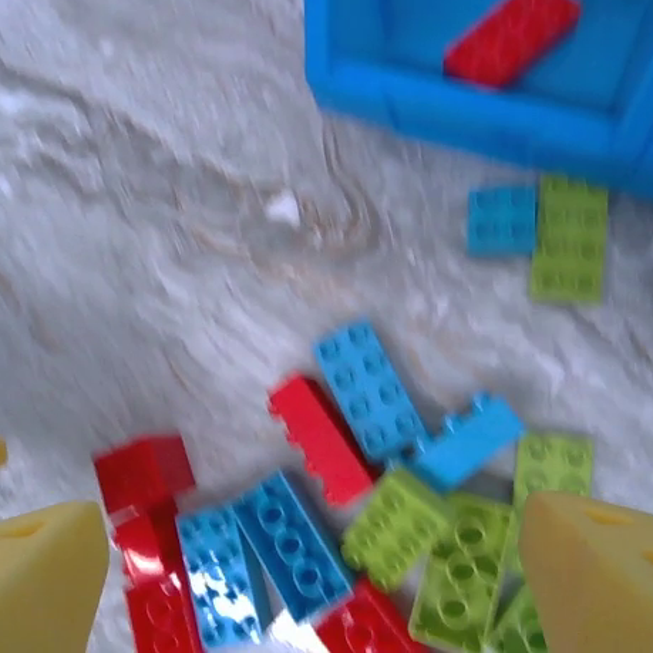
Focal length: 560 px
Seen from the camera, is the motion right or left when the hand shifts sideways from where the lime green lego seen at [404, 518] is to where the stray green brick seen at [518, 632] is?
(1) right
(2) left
(1)
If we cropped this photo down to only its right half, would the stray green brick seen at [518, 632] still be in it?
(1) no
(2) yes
(2)
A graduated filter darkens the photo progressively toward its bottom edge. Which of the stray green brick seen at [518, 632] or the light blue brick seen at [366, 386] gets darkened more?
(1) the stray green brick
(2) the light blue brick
(1)
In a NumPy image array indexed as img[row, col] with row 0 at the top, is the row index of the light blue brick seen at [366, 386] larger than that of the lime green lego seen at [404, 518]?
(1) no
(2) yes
(1)
